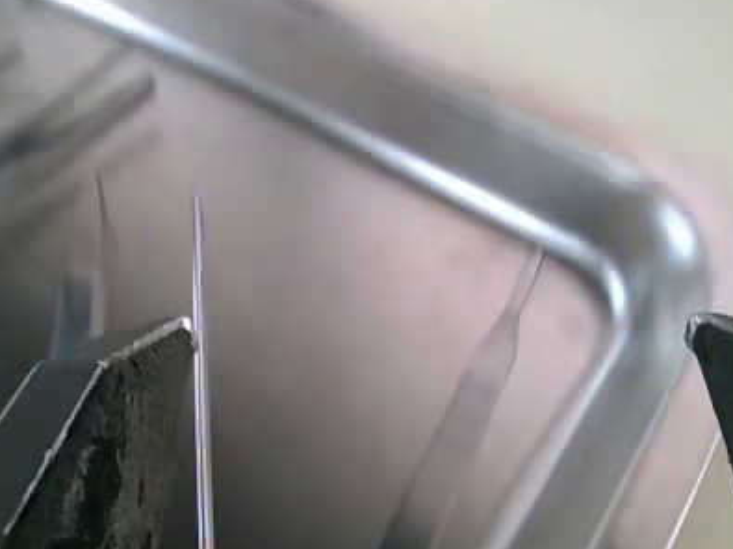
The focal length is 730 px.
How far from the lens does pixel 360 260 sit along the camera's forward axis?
206mm

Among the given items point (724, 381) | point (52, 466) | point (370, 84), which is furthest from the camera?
point (370, 84)

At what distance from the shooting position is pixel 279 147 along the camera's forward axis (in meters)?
0.232

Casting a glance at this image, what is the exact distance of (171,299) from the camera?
0.639ft

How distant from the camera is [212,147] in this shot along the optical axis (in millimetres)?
232

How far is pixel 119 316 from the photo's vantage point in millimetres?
190

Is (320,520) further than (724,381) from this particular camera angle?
Yes

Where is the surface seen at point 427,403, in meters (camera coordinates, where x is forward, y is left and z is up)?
(0.179, -0.015, -0.032)

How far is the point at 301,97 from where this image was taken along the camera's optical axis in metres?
0.234

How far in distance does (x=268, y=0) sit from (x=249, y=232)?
82 millimetres

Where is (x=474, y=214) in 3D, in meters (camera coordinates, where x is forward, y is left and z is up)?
(0.215, -0.032, 0.018)

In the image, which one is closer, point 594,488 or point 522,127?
point 594,488

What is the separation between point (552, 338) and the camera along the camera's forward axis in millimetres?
192

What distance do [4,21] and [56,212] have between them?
10.2cm

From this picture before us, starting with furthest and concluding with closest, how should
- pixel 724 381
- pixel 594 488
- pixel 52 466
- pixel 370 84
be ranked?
pixel 370 84
pixel 594 488
pixel 724 381
pixel 52 466

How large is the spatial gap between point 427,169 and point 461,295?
43 mm

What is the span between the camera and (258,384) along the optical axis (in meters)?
0.179

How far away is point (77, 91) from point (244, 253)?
93mm

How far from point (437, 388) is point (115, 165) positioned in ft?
0.398

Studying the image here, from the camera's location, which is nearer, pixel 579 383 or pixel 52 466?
pixel 52 466

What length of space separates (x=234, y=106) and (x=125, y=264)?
0.070 meters

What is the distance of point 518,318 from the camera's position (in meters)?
0.195

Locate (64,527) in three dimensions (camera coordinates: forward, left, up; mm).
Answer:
(63, 26, -22)
